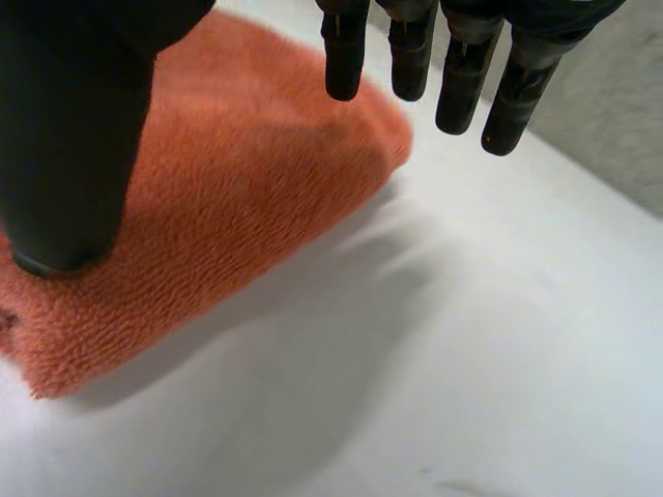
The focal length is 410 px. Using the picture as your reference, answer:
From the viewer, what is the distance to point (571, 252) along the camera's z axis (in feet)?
1.031

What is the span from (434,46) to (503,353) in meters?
0.561

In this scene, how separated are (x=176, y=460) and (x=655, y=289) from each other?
371 millimetres

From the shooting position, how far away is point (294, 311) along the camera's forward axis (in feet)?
0.559

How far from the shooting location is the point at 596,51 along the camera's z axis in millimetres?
494

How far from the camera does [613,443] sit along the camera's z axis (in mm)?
183

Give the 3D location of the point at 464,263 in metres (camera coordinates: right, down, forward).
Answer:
(0.081, 0.011, 0.243)

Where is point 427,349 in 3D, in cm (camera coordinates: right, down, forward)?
(4.4, 4.7, 18.2)

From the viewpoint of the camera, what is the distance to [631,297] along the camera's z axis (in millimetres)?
296

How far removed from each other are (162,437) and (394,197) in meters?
0.195

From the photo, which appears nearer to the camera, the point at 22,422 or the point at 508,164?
the point at 22,422

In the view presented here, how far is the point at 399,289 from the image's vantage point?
20.4 cm

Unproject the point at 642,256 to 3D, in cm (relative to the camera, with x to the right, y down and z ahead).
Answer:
(28.9, 1.0, 37.0)

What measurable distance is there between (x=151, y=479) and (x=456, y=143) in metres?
0.366

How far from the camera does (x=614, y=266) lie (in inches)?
12.87

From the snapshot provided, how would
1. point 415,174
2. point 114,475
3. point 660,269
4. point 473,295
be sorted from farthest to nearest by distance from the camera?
1. point 660,269
2. point 415,174
3. point 473,295
4. point 114,475

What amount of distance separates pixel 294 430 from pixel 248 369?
2.6 centimetres

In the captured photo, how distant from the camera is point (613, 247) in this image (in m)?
0.357

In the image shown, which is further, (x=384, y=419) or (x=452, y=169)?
(x=452, y=169)

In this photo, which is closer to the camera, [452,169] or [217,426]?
[217,426]

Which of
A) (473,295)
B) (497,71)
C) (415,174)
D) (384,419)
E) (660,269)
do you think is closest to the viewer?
(384,419)

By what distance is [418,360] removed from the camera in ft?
0.575
